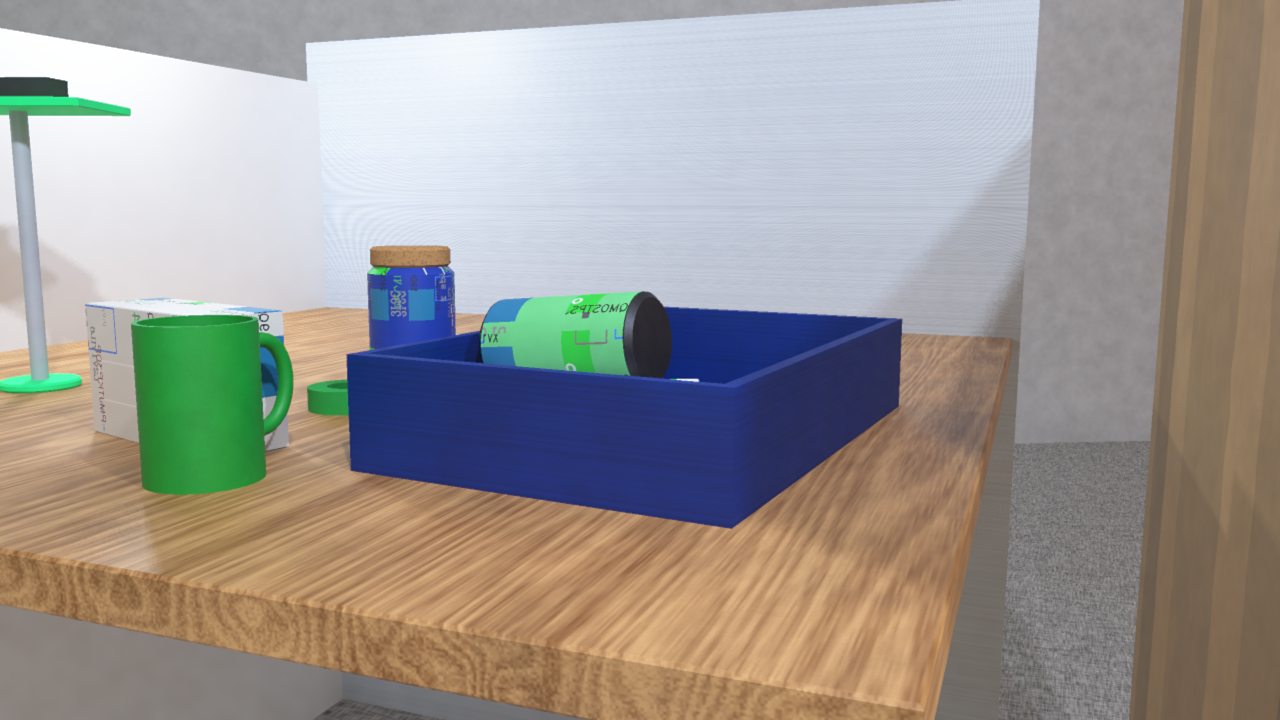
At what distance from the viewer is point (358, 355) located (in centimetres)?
64.1

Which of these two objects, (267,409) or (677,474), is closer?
(677,474)

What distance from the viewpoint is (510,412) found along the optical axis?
595mm

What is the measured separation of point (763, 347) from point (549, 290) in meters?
0.709

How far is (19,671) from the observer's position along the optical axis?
1.230 meters

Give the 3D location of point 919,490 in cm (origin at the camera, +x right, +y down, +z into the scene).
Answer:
(16.7, 7.8, 61.6)

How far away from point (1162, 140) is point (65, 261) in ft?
11.888

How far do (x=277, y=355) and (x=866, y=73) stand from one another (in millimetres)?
948

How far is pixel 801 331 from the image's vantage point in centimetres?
89.8

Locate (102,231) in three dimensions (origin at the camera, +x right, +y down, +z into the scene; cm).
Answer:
(-67.9, -16.2, 130.5)

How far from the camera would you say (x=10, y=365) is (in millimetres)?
1085

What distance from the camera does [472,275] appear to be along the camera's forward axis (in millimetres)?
1617

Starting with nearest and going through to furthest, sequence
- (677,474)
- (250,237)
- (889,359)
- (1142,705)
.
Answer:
(677,474) → (889,359) → (1142,705) → (250,237)

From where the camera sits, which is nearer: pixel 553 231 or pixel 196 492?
pixel 196 492

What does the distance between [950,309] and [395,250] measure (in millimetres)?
838

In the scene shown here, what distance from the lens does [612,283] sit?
5.032ft

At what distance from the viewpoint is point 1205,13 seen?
1.057 metres
